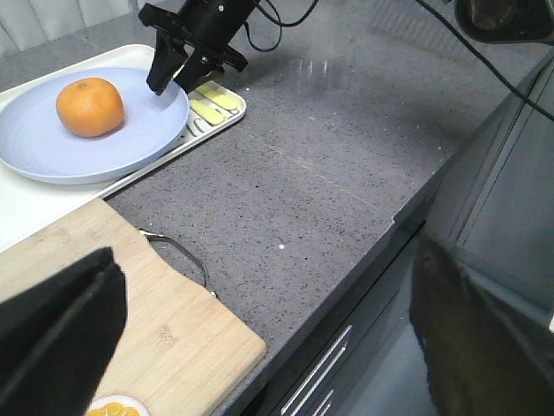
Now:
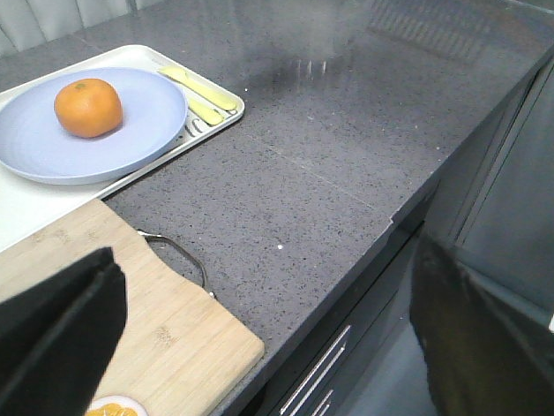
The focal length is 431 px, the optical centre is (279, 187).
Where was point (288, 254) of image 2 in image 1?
[289, 254]
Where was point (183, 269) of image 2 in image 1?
[184, 269]
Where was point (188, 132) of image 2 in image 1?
[189, 131]
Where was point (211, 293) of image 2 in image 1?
[212, 293]
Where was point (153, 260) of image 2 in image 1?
[154, 259]
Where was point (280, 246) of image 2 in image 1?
[281, 246]
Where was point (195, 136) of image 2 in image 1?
[197, 136]
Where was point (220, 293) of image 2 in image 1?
[221, 293]
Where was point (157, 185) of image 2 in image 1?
[159, 185]
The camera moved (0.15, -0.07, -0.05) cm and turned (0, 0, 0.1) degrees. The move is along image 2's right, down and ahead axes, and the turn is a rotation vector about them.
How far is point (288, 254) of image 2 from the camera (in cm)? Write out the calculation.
Match in image 1: (289, 254)
Lens distortion: small
With the camera's turn undone = (289, 254) rotated by (0, 0, -0.1) degrees = (289, 254)
Parallax in x = 289 - 288 = 1 px, too small to triangulate
Depth by eye ~ 42.1 cm
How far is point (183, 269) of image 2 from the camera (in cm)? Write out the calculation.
Match in image 1: (184, 269)
Lens distortion: small
With the camera's turn undone = (184, 269) rotated by (0, 0, -0.1) degrees = (184, 269)
Parallax in x = 184 - 183 = 1 px, too small to triangulate
Depth by eye ~ 40.4 cm
